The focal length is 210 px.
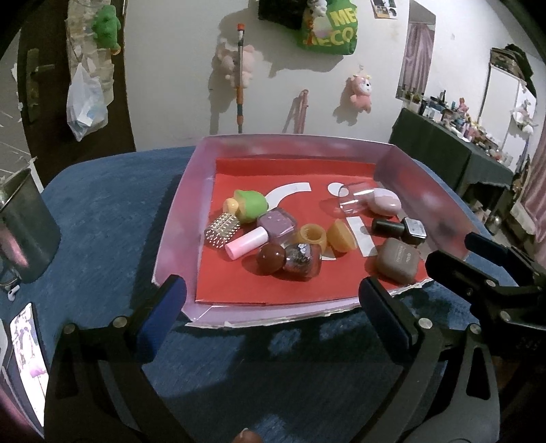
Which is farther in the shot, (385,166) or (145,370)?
(385,166)

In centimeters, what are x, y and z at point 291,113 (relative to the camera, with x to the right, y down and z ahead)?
(12.5, -63.4, 116.5)

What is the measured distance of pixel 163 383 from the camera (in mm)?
106

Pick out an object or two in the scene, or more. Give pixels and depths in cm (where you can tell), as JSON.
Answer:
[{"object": "dark cluttered table", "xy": [444, 150], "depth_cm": 88.0}, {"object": "pink tray", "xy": [177, 217], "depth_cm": 15.6}, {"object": "green toy", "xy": [250, 204], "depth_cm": 21.5}, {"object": "amber jar", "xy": [310, 235], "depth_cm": 21.4}, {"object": "metal mug", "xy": [24, 235]}, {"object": "purple bottle", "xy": [276, 223], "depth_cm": 21.5}]

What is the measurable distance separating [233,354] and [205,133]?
126.3 centimetres

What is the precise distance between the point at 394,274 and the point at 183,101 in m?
1.265

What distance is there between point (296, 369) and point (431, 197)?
0.907 ft

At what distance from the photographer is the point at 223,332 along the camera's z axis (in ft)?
0.480

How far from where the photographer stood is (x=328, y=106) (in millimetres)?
1151

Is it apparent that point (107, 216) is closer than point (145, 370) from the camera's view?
No

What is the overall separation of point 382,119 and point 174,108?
137.9 centimetres

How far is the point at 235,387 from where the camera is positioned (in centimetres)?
11.3

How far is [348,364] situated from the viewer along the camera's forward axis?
5.08 inches

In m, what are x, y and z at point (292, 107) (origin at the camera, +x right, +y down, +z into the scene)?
(0.130, -0.659, 1.138)

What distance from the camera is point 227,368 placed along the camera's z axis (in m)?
0.124

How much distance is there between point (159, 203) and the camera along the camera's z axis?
25.3 cm

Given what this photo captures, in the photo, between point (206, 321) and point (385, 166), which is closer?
point (206, 321)

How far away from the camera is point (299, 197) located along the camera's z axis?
0.920ft
